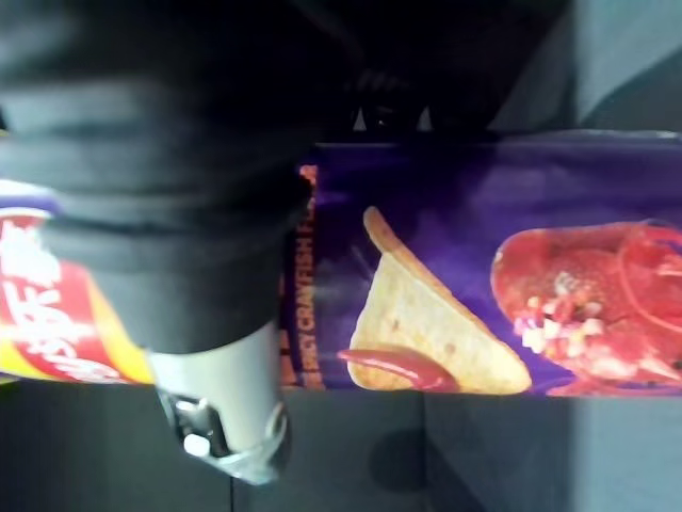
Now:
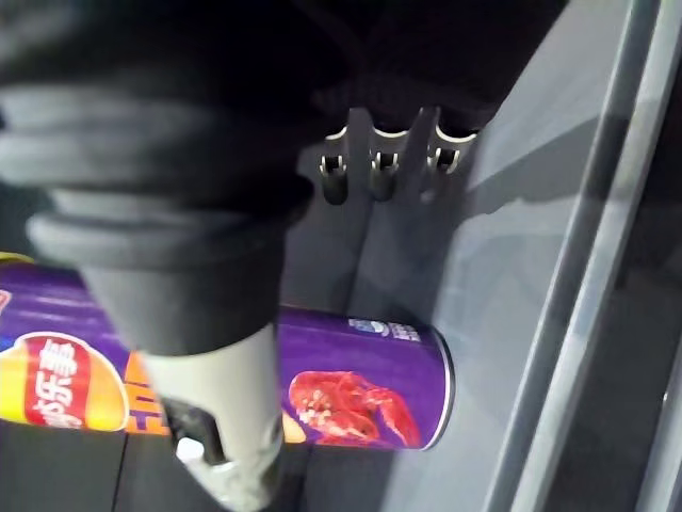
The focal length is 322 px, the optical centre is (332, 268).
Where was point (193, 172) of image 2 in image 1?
on the gripper
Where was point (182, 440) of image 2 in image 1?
on the gripper
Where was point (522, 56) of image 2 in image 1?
on the gripper
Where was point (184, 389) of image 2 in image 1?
on the gripper
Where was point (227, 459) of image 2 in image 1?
on the gripper
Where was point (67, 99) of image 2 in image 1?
on the gripper
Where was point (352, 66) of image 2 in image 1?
on the gripper
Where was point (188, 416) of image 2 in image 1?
on the gripper
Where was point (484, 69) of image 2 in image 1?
on the gripper
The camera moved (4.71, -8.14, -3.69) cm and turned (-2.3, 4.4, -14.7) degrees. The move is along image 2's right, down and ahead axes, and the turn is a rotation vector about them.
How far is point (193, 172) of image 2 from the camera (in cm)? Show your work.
Same point in image 1: it moves with the camera, so can't triangulate
Depth ≈ 4.4 cm
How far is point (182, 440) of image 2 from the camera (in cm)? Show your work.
Same point in image 1: it moves with the camera, so can't triangulate
Depth ≈ 7.3 cm
